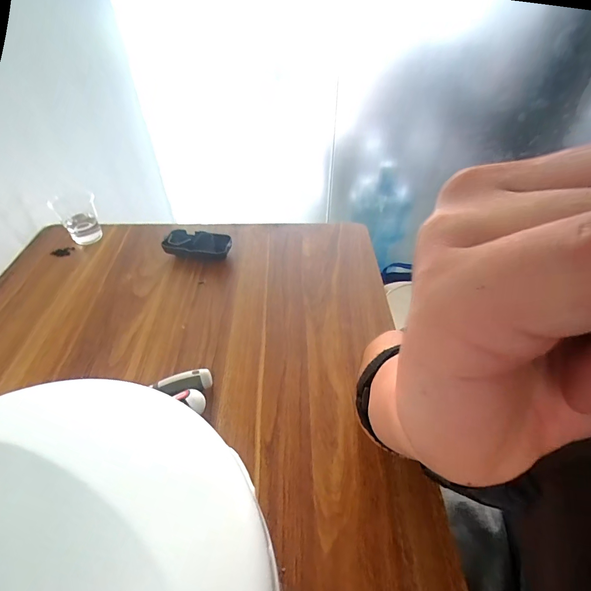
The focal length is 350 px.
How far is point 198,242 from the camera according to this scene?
58.0 cm

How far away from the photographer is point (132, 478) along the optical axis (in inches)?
5.64

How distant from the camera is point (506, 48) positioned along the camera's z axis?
113.9 centimetres

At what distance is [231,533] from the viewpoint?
0.456 ft

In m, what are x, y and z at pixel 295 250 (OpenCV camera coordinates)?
(0.000, -0.079, 0.616)

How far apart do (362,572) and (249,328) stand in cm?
28.6

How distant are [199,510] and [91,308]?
1.489ft

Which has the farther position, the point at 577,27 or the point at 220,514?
the point at 577,27

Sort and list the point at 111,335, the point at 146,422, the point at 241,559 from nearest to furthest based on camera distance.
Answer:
1. the point at 241,559
2. the point at 146,422
3. the point at 111,335

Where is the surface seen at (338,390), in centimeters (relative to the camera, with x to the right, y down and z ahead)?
(5.0, 11.1, 40.9)

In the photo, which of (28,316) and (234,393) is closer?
(234,393)

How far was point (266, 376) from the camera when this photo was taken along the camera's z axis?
0.42 metres

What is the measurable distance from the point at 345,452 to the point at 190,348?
0.23 m

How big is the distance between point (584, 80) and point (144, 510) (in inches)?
60.12

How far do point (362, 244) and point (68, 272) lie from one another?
1.613 feet

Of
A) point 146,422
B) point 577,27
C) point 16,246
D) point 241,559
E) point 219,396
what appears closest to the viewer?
point 241,559

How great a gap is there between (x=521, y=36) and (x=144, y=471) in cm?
159.0

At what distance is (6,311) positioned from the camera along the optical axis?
1.681 feet

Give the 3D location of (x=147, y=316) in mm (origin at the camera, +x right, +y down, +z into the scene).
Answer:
(-210, 30, 495)

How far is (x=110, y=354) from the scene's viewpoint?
1.469 feet

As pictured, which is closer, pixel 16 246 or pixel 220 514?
pixel 220 514

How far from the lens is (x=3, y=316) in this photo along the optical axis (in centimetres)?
50.4

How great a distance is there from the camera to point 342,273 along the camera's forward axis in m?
0.56
